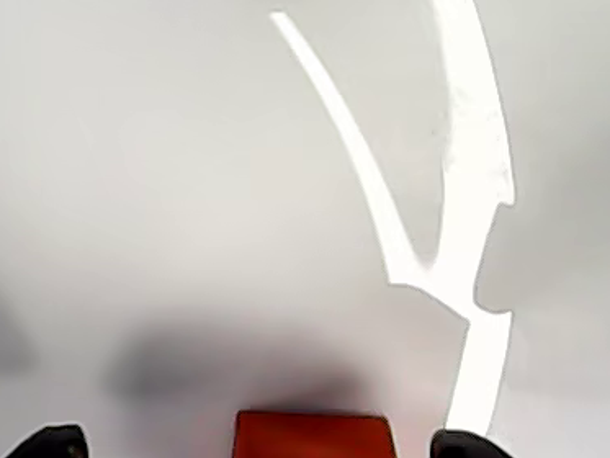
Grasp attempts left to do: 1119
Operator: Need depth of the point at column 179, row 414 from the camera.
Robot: Close to 0.118 metres.
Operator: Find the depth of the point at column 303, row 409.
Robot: It's 0.120 metres away.
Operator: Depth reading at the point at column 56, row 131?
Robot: It's about 0.096 metres away.
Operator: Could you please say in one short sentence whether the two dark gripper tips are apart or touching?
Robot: The two tips are apart.
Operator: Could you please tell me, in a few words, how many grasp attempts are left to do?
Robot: 1119 grasp attempts
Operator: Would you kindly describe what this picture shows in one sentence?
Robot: A pale grey, blurry surface with a bright white branching shape on the right, a red block-like object at the bottom, and dark tips on either side of it.
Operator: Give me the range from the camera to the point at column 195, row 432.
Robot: I'd say 0.120 metres.
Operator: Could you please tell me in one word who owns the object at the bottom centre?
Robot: Unknown
